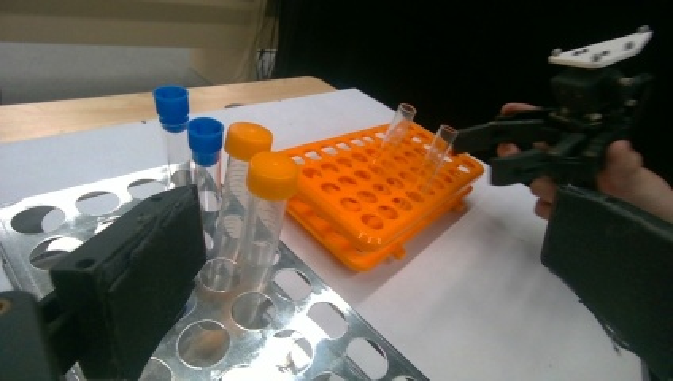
Operator: Give me the depth of the blue cap at pixel x=207, y=129. (in cm) A rough figure will do. Reply in plain English.
Robot: The depth is 16 cm.
Operator: Whats the length of the blue cap at pixel x=207, y=129
(in cm) A rough figure will do. Reply in plain English.
Robot: Maybe 2 cm.
Operator: Would you mind estimating how wide the orange cap at pixel x=248, y=140 is? (in cm) A rough figure will do. Reply in plain English.
Robot: 2 cm or so.
Operator: Length of the straight line joining the orange cap at pixel x=248, y=140 and the orange rack at pixel x=362, y=208? (in cm) A rough figure will do. Reply in plain English.
Robot: Estimated: 14 cm.
